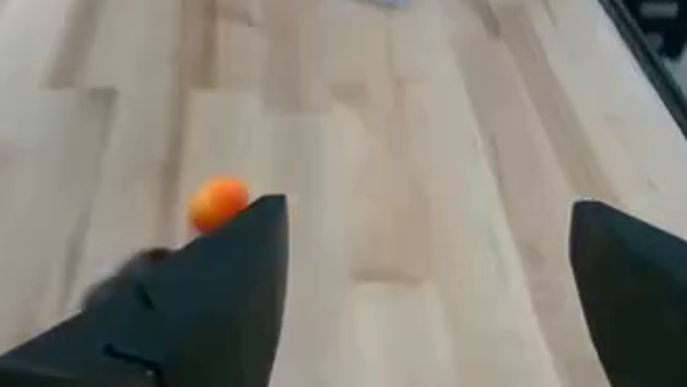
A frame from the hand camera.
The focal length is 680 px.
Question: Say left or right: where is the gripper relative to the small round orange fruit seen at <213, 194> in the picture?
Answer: right

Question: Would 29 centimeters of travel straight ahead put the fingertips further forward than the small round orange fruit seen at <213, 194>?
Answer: Yes.

